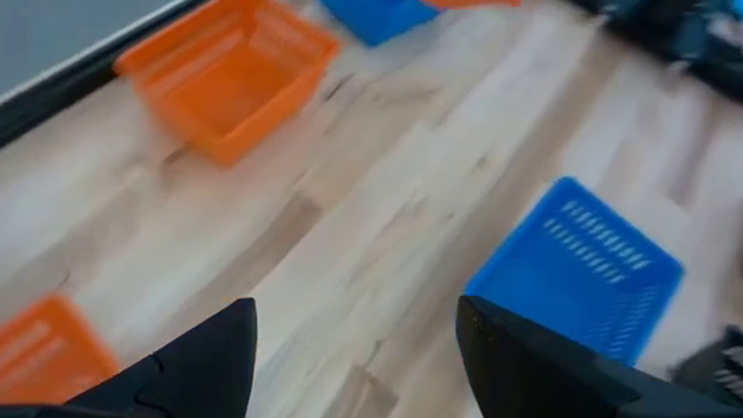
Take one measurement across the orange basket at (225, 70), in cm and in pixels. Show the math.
Physical span ≈ 15.5 cm
Edges: (161, 123), (294, 14)
Apparent span = √((294 - 161)² + (123 - 14)²) = 172 px
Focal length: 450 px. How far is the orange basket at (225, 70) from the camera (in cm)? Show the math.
Distance = focal length · physical span / apparent span = 450 · 15.5 / 172 = 40.6 cm
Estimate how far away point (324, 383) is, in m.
0.32
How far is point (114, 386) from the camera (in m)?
0.06
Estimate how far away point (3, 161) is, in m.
0.35
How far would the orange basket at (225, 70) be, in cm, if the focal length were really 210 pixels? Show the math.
Distance = focal length · physical span / apparent span = 210 · 15.5 / 172 = 18.9 cm
